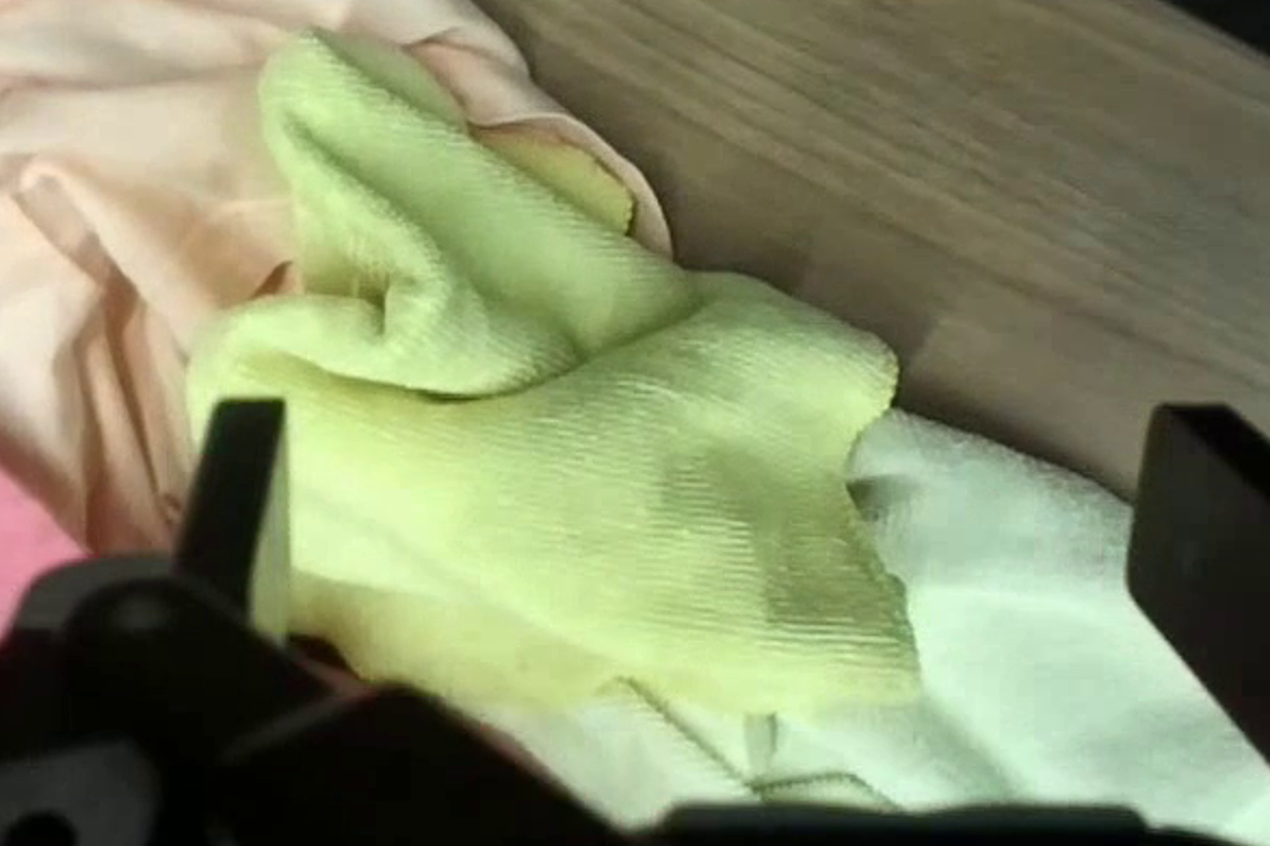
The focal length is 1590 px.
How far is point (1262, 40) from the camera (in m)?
1.044
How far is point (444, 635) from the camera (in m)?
0.364
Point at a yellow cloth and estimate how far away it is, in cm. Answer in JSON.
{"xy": [578, 410], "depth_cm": 31.5}
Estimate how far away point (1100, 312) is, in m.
0.380
